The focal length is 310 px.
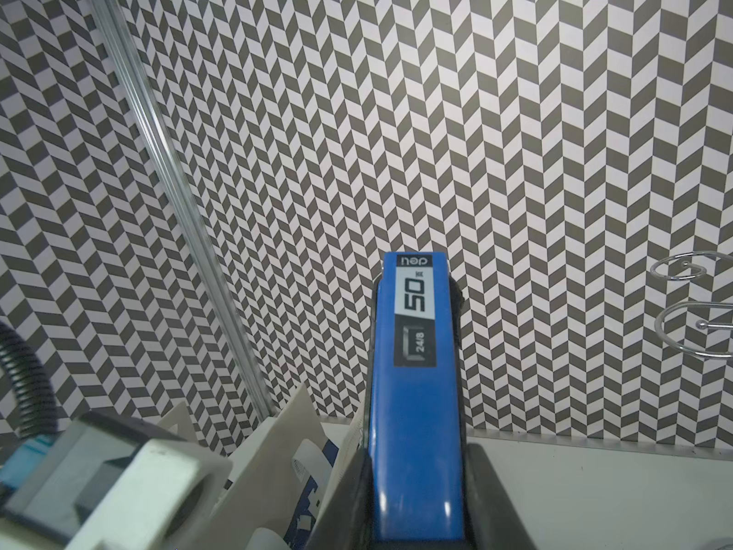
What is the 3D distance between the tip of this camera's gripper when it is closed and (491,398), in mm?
506

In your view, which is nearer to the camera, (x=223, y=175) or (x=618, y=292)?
(x=618, y=292)

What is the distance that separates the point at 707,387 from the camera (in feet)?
1.240

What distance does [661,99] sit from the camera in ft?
1.043

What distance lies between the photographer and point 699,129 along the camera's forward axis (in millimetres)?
312

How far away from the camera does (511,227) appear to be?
0.426 m

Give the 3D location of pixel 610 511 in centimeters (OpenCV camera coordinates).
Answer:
(33.4, 30.2, 38.1)

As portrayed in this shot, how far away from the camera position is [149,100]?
59.9 centimetres

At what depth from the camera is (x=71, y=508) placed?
9.2cm

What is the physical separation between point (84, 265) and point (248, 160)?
0.297 metres

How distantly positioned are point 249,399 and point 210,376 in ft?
0.413

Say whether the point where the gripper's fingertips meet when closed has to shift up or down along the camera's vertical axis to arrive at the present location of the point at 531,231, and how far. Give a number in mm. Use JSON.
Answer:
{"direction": "up", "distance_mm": 111}

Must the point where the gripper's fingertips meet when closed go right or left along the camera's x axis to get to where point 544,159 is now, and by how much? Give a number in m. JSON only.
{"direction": "right", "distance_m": 0.218}

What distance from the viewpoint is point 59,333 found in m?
0.497

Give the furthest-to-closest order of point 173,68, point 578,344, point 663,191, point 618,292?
point 173,68
point 578,344
point 618,292
point 663,191

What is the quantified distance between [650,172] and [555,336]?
0.236 meters

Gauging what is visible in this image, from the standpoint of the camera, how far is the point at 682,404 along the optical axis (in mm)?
397

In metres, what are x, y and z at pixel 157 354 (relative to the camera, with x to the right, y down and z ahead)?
(-0.390, 0.142, 0.612)

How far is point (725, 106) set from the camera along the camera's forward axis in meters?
0.297

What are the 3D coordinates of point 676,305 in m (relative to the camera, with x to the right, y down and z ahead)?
(0.411, 0.037, 0.369)

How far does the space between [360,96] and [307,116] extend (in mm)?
95

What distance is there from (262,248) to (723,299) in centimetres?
71.4

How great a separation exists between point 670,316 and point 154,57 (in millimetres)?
889

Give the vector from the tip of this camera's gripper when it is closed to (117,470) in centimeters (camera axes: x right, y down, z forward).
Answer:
(-8.7, 0.0, 0.4)

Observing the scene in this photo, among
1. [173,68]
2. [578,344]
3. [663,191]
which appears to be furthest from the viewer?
[173,68]

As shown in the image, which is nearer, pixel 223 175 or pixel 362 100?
pixel 362 100

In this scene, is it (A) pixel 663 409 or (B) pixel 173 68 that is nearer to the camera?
(A) pixel 663 409
